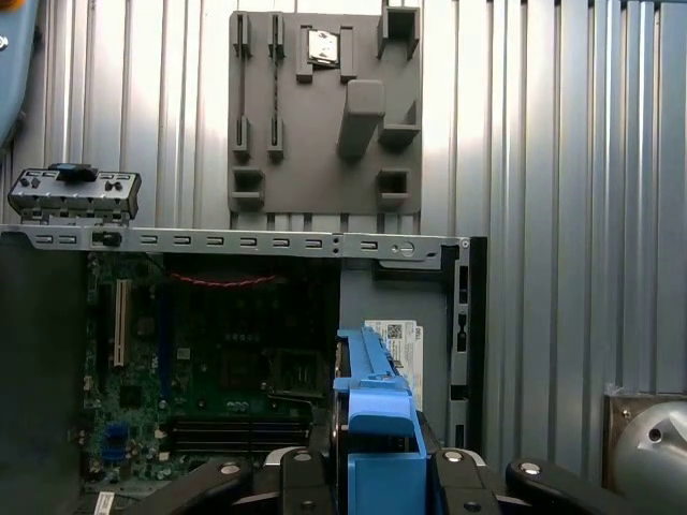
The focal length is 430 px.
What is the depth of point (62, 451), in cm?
40.0
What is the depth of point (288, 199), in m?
0.46
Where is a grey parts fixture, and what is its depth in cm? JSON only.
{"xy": [323, 119], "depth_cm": 45.8}
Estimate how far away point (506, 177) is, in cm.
47.8
